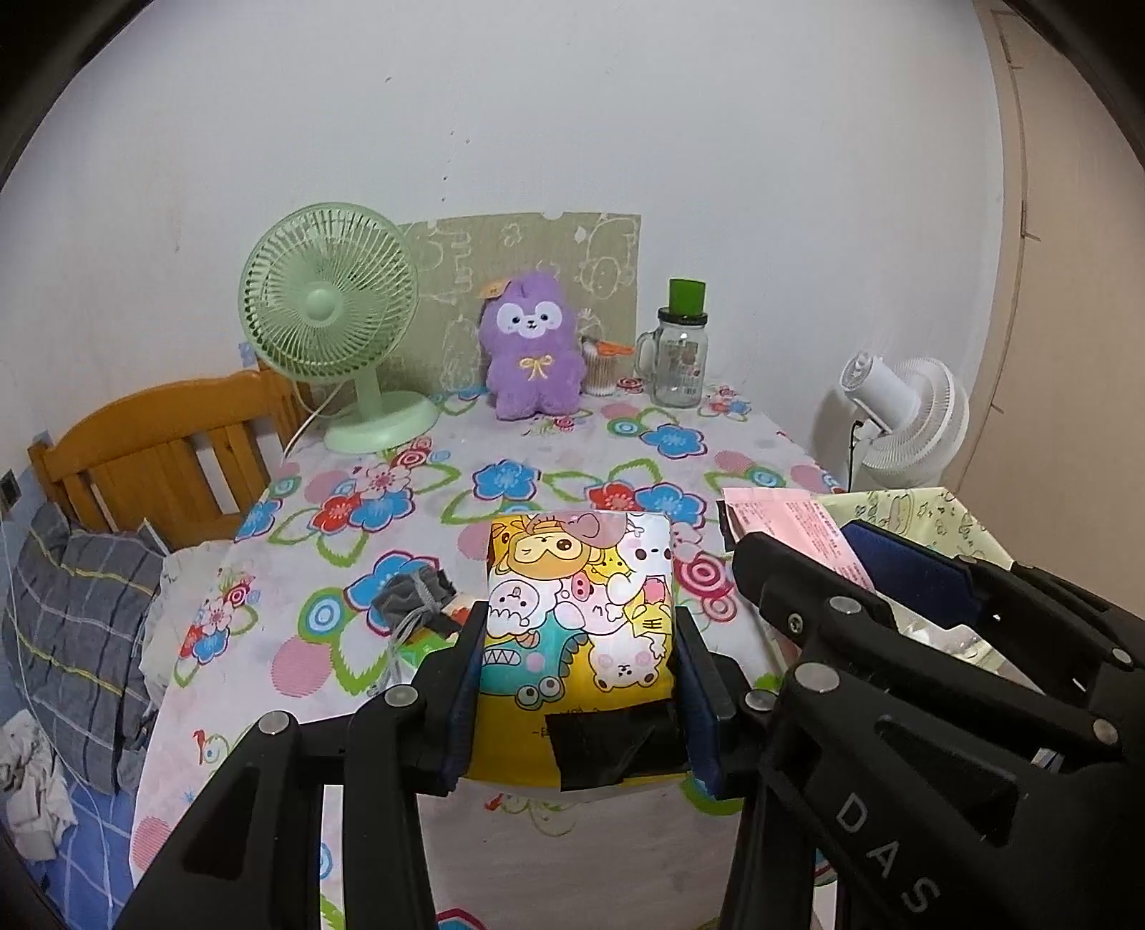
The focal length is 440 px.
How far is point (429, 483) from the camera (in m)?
0.481
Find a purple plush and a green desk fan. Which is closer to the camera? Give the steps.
Purple plush: pixel (530, 343), depth ≈ 57.6 cm
Green desk fan: pixel (328, 292), depth ≈ 37.6 cm
Compare the depths: 37.6 < 57.6
Answer: green desk fan
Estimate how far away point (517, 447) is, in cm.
54.5
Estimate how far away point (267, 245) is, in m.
0.329
